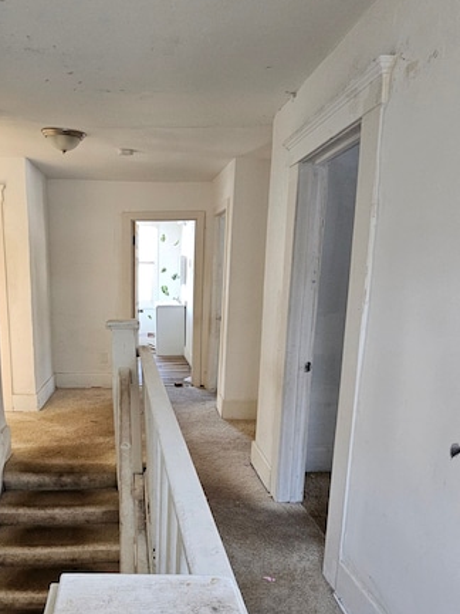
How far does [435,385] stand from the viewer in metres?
1.60

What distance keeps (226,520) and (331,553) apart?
0.74m

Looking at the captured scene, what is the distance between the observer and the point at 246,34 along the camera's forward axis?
7.36 ft

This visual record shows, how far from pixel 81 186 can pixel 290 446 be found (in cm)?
366

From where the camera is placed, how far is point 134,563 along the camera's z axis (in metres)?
2.37

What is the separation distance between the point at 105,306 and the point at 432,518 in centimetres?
449

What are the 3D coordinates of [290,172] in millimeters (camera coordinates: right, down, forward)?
(309, -715, 3139)

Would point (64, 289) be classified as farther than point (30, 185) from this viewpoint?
Yes

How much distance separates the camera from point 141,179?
18.1 ft

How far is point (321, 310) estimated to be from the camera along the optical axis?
3.67 m

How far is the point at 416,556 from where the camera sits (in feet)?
5.27

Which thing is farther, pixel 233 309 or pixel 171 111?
pixel 233 309

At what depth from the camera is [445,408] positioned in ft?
5.07

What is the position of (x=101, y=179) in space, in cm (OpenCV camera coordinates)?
(-135, -126, 544)

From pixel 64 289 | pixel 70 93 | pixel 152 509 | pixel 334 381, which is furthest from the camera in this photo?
pixel 64 289

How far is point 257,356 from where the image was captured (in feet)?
16.0

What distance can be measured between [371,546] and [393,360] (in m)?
0.71

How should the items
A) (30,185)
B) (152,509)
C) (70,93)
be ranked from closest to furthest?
1. (152,509)
2. (70,93)
3. (30,185)

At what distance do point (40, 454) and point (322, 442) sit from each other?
204cm

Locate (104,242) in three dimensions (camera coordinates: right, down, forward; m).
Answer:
(-1.36, -0.65, 5.52)

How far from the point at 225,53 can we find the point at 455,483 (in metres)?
1.91

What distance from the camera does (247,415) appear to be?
4823mm

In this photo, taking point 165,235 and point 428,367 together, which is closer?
point 428,367
